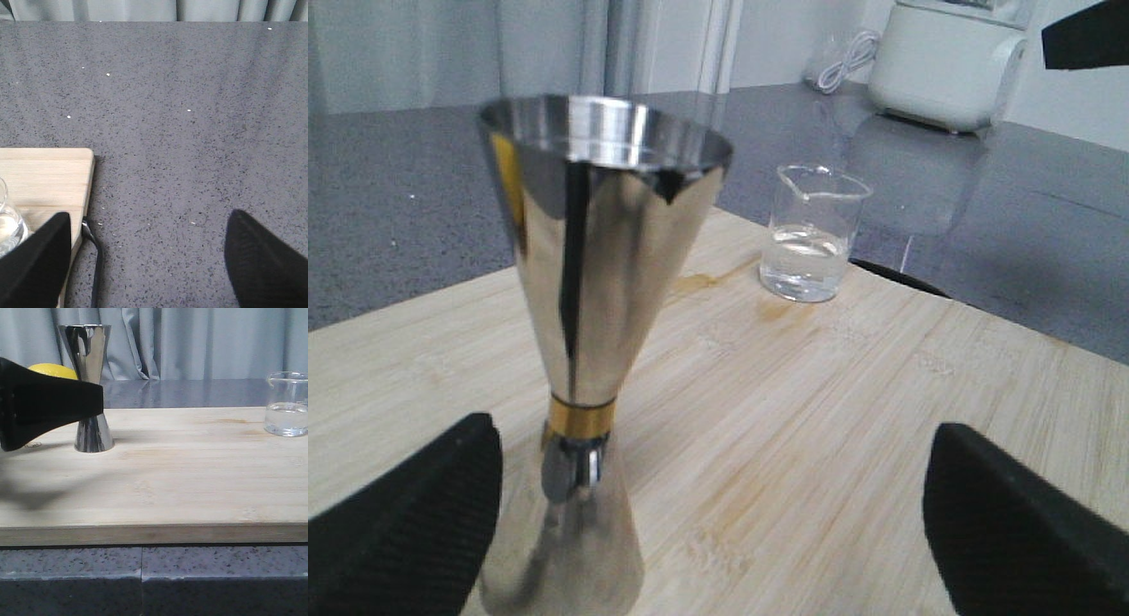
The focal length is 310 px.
To touch the black strap near (x=98, y=259), the robot must shift its gripper 4.4 cm to the left, 10.7 cm down and 11.2 cm forward.
